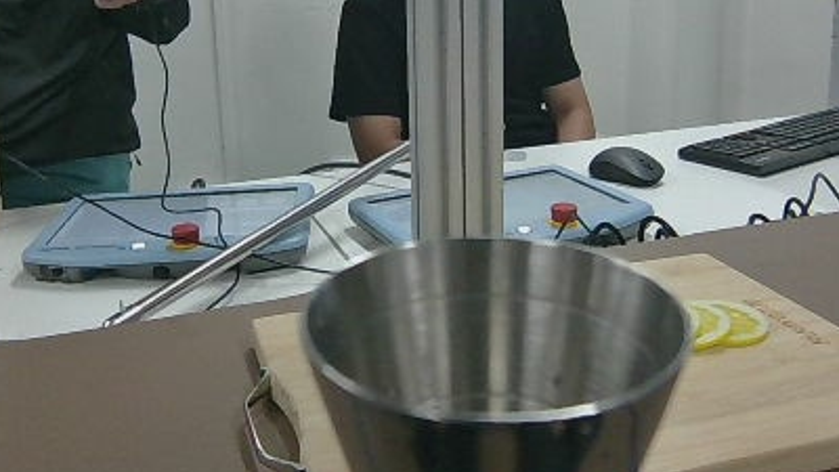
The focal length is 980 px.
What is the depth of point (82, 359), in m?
0.601
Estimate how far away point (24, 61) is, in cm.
150.2
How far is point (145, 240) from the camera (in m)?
1.046
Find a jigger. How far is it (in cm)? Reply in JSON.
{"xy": [498, 374], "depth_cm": 15.3}
